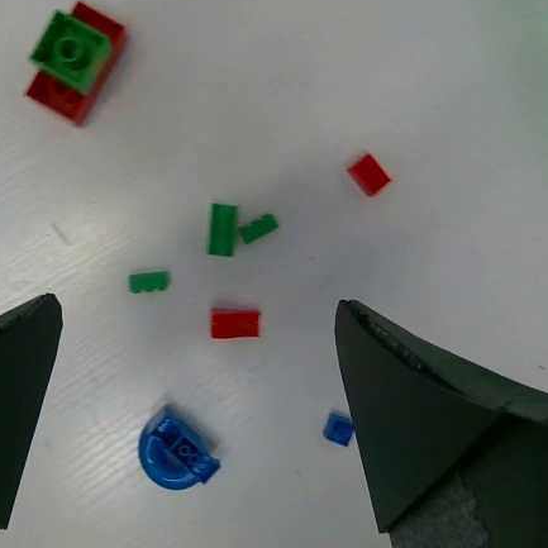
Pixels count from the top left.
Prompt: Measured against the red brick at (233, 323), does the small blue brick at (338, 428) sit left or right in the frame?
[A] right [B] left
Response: A

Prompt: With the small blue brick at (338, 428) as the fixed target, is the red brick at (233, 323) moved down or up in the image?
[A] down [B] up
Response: A

